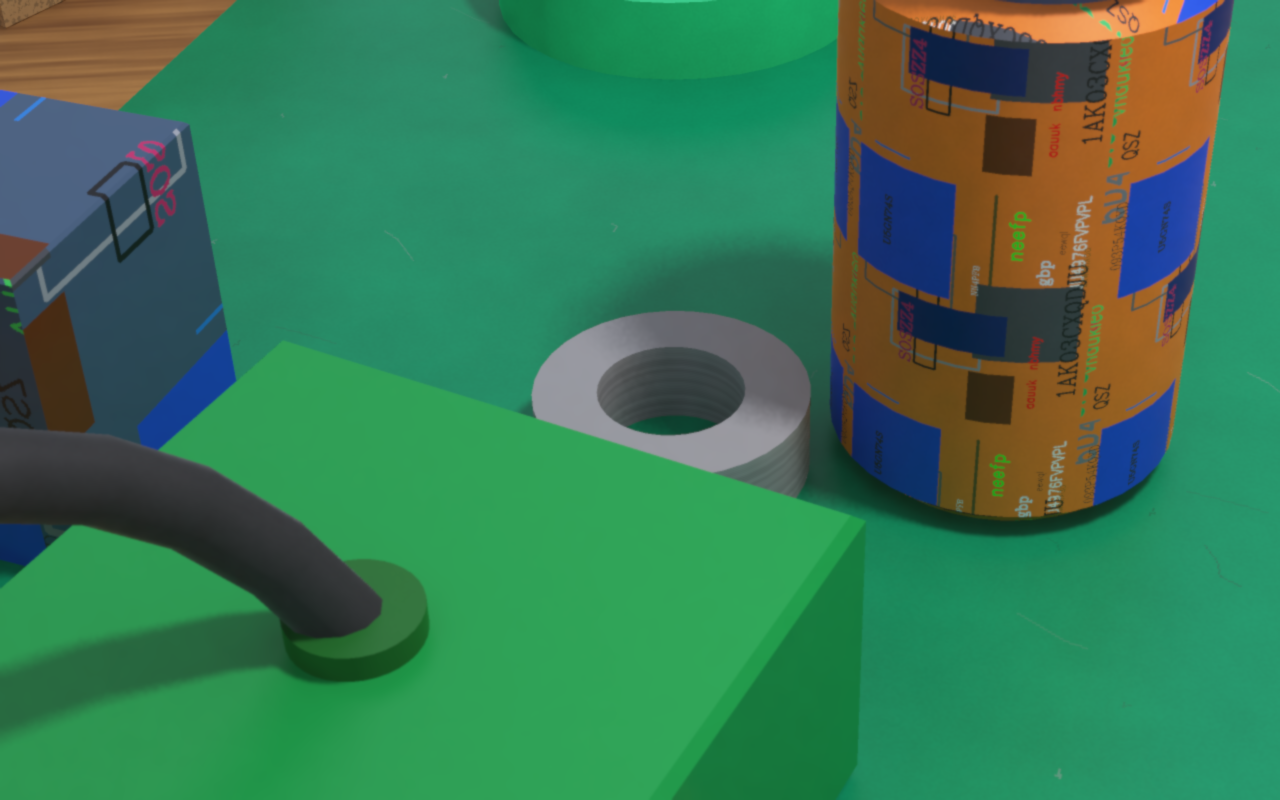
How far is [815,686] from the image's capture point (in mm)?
362

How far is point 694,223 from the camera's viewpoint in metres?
0.553

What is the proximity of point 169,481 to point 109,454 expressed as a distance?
0.011 metres

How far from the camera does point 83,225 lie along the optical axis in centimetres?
42.2

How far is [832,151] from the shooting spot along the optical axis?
57.9 centimetres

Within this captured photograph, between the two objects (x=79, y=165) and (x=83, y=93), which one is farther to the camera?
(x=83, y=93)

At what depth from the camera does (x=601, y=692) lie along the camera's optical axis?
12.96 inches

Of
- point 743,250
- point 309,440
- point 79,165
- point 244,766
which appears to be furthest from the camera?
point 743,250

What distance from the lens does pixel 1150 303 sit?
1.388ft

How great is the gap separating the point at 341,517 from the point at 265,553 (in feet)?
0.143

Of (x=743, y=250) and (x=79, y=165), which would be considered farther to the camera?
(x=743, y=250)

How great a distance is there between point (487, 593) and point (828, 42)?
32.1 cm

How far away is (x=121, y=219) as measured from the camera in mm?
434

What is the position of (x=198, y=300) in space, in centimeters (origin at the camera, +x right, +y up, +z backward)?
(-9.6, 2.2, -46.8)

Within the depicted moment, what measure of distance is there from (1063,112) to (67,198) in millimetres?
194

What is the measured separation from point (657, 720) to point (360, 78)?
1.114 feet

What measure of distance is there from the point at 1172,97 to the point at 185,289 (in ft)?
0.685

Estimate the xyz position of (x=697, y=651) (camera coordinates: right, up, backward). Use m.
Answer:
(0.009, -0.039, -0.336)

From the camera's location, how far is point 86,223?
423 mm

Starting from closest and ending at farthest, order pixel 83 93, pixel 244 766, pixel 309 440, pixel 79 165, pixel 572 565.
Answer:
pixel 244 766, pixel 572 565, pixel 309 440, pixel 79 165, pixel 83 93

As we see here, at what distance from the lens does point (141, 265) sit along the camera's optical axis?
0.444 m

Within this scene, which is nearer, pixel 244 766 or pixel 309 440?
pixel 244 766

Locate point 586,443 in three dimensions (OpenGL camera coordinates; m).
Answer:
(-0.009, -0.008, -0.379)
